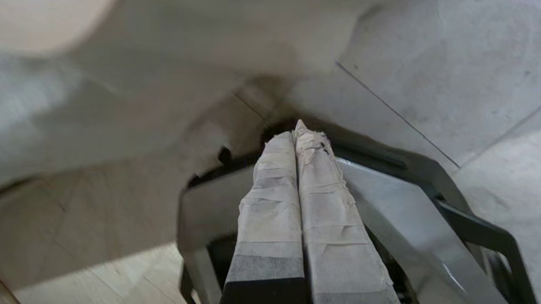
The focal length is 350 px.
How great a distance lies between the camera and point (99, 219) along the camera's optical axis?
108.7 centimetres

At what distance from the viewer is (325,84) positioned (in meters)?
0.662

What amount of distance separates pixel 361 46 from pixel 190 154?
1.523 feet

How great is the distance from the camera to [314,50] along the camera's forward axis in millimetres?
338

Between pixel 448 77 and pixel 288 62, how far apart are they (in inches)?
14.87

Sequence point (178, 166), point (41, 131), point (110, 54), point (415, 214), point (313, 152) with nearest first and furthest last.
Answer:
point (313, 152) < point (110, 54) < point (41, 131) < point (415, 214) < point (178, 166)

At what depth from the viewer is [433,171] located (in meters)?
0.491

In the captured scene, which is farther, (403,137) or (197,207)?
(403,137)

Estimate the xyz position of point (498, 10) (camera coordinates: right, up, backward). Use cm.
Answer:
(33.9, 21.0, -52.6)

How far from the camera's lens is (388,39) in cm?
59.4

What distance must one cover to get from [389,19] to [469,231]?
351 mm

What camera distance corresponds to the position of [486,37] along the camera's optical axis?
545mm

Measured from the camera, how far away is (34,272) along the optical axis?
138.4 centimetres

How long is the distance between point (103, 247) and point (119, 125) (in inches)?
38.91

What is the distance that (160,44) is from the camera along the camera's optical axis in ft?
0.728

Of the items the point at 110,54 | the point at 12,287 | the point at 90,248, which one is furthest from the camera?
the point at 12,287

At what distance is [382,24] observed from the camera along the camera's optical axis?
58.7 centimetres

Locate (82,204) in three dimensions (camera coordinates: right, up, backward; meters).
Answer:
(-0.589, -0.165, -1.085)

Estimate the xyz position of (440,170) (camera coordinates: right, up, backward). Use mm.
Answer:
(253, -28, -524)

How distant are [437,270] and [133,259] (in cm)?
94.3

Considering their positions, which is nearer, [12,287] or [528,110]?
[528,110]

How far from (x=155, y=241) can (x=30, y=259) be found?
0.710 meters

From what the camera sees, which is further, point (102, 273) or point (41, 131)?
point (102, 273)
